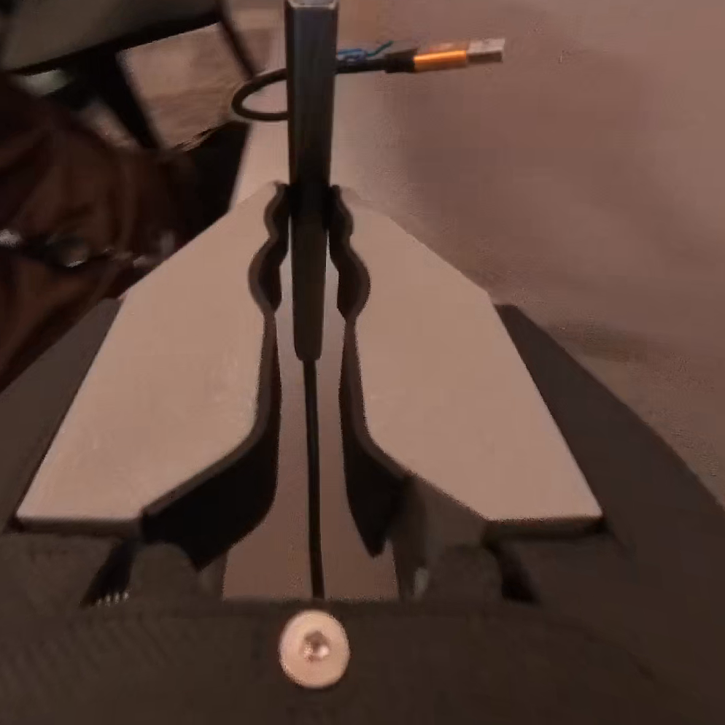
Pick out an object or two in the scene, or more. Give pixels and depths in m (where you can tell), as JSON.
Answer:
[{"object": "slim dark grey hub", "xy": [309, 76], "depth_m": 0.099}, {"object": "orange plug", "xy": [446, 55]}]

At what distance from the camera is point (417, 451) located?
7.6 centimetres

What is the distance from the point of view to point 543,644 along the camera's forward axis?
2.27 inches

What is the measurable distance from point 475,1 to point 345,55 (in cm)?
10.4

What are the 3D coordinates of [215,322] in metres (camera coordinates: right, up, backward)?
(-0.023, 0.007, -0.090)

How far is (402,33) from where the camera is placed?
344 mm

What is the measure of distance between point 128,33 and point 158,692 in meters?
0.572

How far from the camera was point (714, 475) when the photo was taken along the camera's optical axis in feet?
0.881

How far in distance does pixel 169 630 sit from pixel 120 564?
0.041 feet

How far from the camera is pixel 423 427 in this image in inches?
3.09

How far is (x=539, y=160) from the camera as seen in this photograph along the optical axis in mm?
311

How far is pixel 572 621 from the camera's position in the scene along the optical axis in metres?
0.064

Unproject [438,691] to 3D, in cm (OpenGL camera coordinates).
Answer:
(0.6, -2.5, -5.4)

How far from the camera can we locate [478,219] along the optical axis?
310 millimetres
